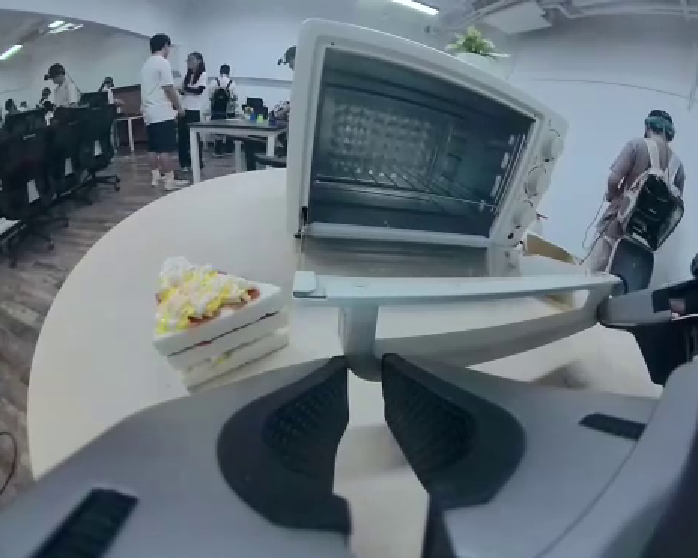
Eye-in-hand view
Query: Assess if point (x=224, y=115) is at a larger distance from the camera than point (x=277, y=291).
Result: Yep
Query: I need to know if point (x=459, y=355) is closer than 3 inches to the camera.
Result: Nope
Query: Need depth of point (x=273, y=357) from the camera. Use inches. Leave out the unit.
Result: 7.1
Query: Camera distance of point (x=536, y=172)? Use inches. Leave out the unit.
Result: 10.5
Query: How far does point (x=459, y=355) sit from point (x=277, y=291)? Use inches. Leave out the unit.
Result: 4.8
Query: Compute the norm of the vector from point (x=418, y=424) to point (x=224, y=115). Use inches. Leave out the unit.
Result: 174.9
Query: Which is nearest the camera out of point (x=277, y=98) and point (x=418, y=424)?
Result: point (x=418, y=424)
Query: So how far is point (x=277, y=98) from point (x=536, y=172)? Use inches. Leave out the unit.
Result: 177.5
